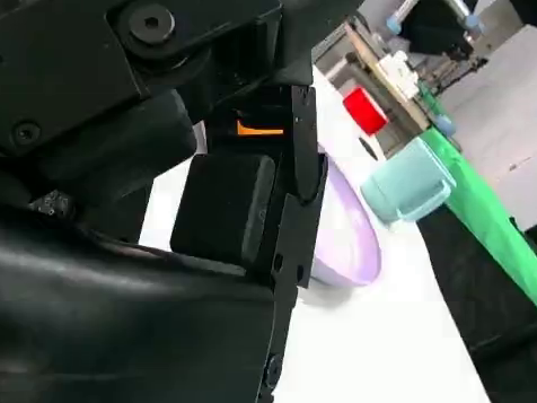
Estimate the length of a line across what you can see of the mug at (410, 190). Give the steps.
Actual span ≈ 8.4 cm
Opposite edges: (387, 160), (428, 213)
Apparent span = √((428 - 387)² + (213 - 160)²) = 67 px
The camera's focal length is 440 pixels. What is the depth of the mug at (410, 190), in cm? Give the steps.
Distance from the camera = focal length · actual span / apparent span = 440 · 8.4 / 67 = 55.2 cm
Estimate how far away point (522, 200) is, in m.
2.857
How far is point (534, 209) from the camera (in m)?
2.876
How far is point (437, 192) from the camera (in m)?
0.515
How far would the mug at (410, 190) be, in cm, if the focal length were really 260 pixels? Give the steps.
Distance from the camera = focal length · actual span / apparent span = 260 · 8.4 / 67 = 32.6 cm
